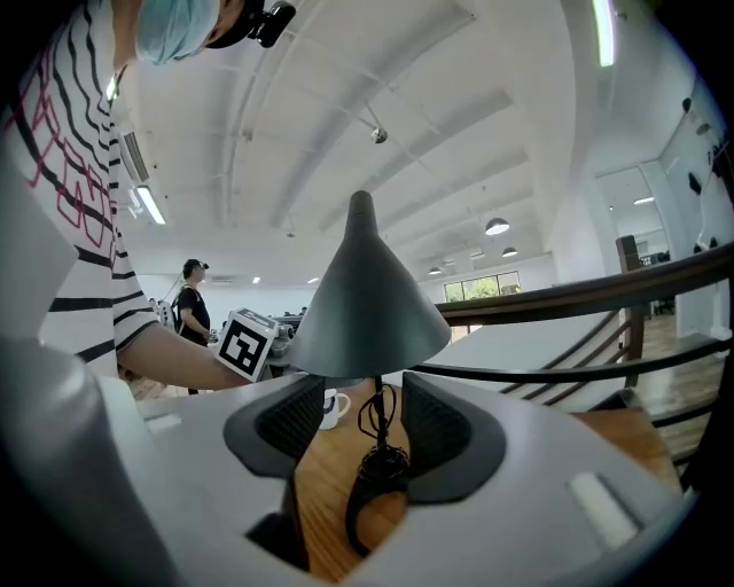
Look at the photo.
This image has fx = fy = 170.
### Could you check which is nearer to the camera, pixel (x=453, y=156) or pixel (x=473, y=220)?
Going with pixel (x=453, y=156).

### Which of pixel (x=461, y=208) and pixel (x=376, y=174) is at the front, depth-wise?
Closer: pixel (x=376, y=174)

### I want to know how far pixel (x=437, y=287) is from pixel (x=311, y=248).
approx 4.97 meters

### Say which is more distant from the camera: pixel (x=437, y=287) or pixel (x=510, y=313).
I think pixel (x=437, y=287).

### What's the distance from my viewpoint to pixel (x=311, y=248)?
Approximately 5.40 meters.

